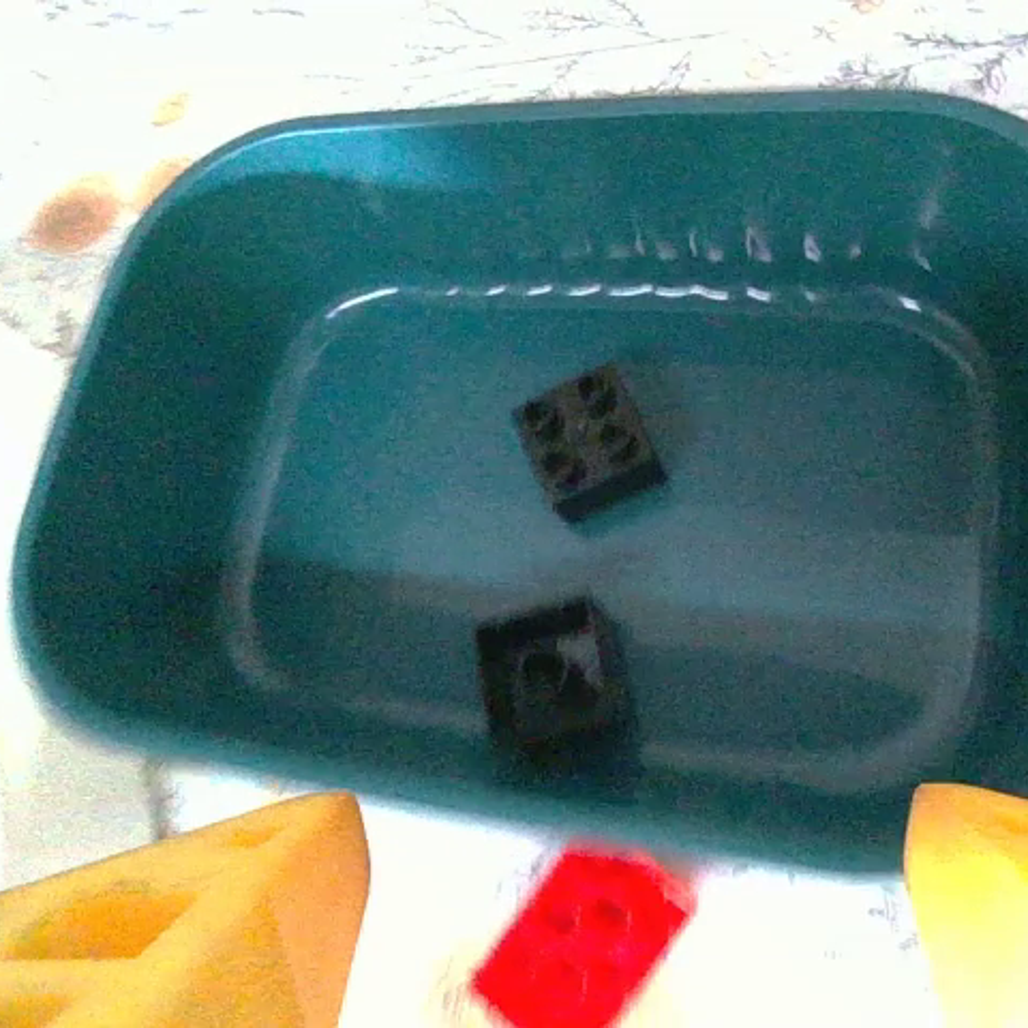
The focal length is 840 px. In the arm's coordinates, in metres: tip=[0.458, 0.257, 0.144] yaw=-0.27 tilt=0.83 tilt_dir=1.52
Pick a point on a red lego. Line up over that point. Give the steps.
Red lego: at (605, 915)
Spot straight below the gripper: (712, 831)
Gap right in the picture ≈ -0.032 m
Gap up in the picture ≈ -0.017 m
Picture right, in the arm's axes = (cos(yaw), sin(yaw)) = (cos(-0.27), sin(-0.27)) = (0.964, -0.267)
Picture up, in the arm's axes = (-sin(yaw), cos(yaw)) = (0.267, 0.964)
Move = gap right × picture right + gap up × picture up = -0.032 × (0.964, -0.267) + (-0.017) × (0.267, 0.964) = (-0.035, -0.008) m
Goal = tip + move = (0.458, 0.257) + (-0.035, -0.008) = (0.423, 0.249) m
Distance to move = √((-0.035)² + (-0.008)²) = 0.036 m
Lined up to begin with (within 0.02 m)? 0.036 ≥ 0.02, so no
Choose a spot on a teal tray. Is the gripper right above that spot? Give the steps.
Teal tray: at (857, 298)
Spot straight below the gripper: (712, 831)
Gap right in the picture ≈ 0.040 m
Gap up in the picture ≈ 0.139 m
Picture right, in the arm's axes = (cos(yaw), sin(yaw)) = (cos(-0.27), sin(-0.27)) = (0.964, -0.267)
Picture up, in the arm's axes = (-sin(yaw), cos(yaw)) = (0.267, 0.964)
Move = gap right × picture right + gap up × picture up = 0.040 × (0.964, -0.267) + 0.139 × (0.267, 0.964) = (0.076, 0.123) m
Goal = tip + move = (0.458, 0.257) + (0.076, 0.123) = (0.534, 0.380) m
Distance to move = √(0.076² + 0.123²) = 0.145 m
Lined up (within 0.02 m)? 0.145 ≥ 0.02, so no
